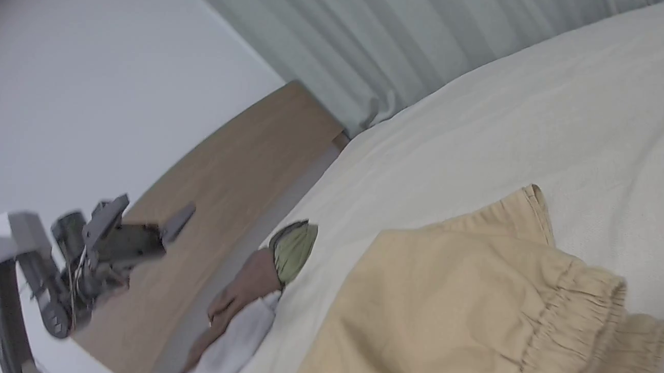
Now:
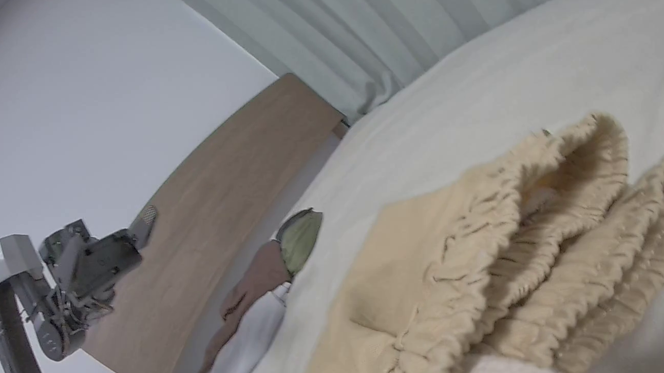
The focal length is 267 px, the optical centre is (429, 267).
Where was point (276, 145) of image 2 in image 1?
[276, 150]
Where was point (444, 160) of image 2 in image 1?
[440, 194]
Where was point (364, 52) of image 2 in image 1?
[372, 68]
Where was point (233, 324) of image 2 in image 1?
[221, 327]
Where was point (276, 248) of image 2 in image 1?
[269, 256]
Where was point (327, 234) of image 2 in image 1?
[321, 248]
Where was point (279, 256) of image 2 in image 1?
[271, 265]
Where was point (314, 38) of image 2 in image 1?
[325, 48]
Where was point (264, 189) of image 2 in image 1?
[260, 192]
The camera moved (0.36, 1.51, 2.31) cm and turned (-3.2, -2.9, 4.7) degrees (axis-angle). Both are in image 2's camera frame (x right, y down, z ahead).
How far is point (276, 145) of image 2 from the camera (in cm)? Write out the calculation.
Same point in image 1: (276, 150)
Lens distortion: too large to triangulate
Estimated depth ≈ 103.3 cm
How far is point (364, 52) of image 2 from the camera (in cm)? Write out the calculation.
Same point in image 1: (372, 68)
Lens distortion: too large to triangulate
Estimated depth ≈ 100.1 cm
